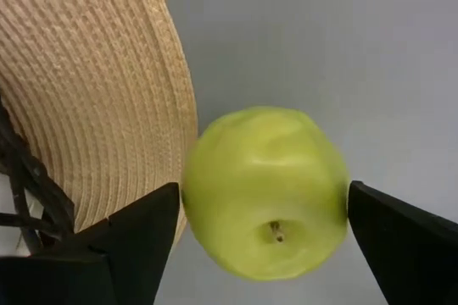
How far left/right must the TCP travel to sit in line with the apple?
0.1 in left
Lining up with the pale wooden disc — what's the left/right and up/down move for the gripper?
3.0 in left, 1.0 in up
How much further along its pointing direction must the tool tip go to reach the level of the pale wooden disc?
around 1.6 in
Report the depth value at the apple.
around 3.8 in
